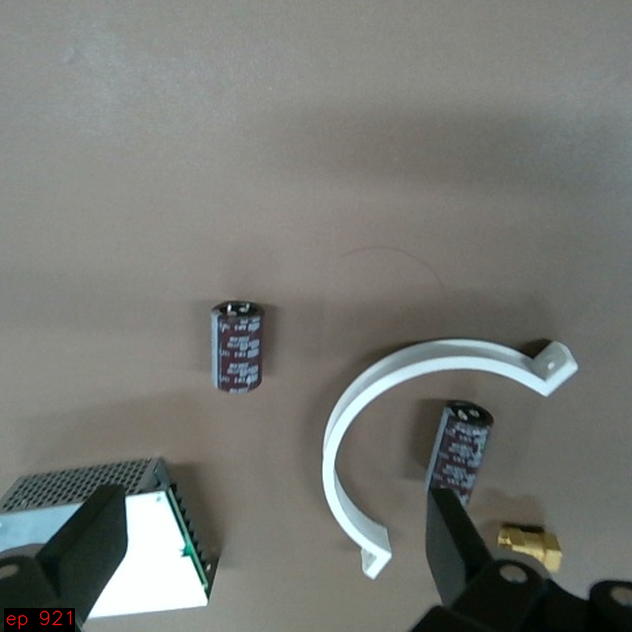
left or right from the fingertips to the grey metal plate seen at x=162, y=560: Left.
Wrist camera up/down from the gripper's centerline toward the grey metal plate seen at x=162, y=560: Down.
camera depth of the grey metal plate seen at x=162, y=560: 33 cm.
